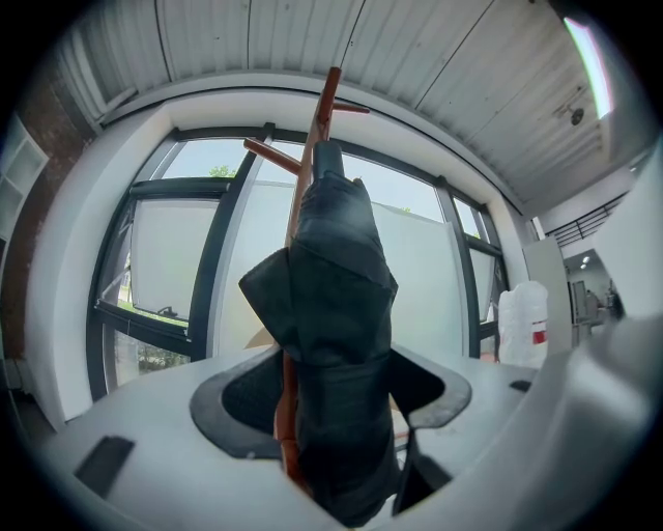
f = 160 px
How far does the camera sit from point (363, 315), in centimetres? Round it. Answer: It's roughly 8 centimetres from the lens.
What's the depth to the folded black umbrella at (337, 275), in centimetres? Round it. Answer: Approximately 8 centimetres.
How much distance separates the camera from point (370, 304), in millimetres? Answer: The depth is 84 millimetres.
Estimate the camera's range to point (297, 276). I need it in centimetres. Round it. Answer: The camera is 9 centimetres from point (297, 276).
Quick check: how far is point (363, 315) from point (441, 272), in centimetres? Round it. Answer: Around 125 centimetres, point to point.
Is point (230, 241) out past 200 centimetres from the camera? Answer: no
